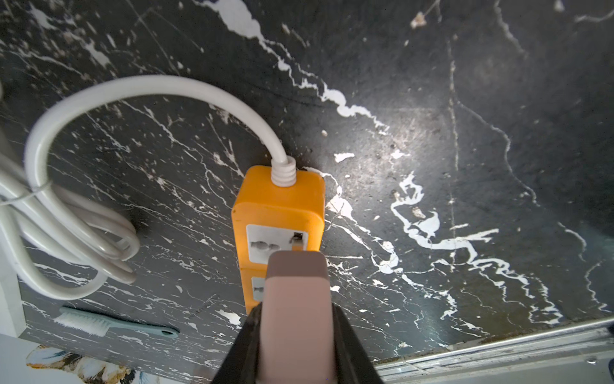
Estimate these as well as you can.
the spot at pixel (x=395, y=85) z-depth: 95 mm.
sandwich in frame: No.
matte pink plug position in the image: (x=295, y=285)
